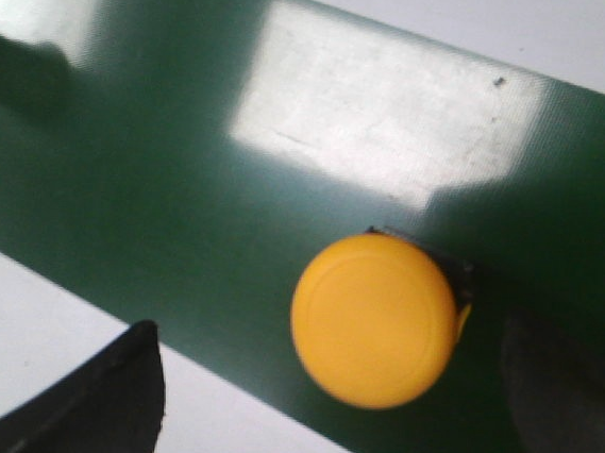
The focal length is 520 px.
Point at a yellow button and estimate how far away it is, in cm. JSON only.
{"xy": [374, 318], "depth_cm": 11.9}
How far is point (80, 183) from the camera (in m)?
0.232
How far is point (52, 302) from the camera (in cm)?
32.2
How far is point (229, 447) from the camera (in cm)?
28.7
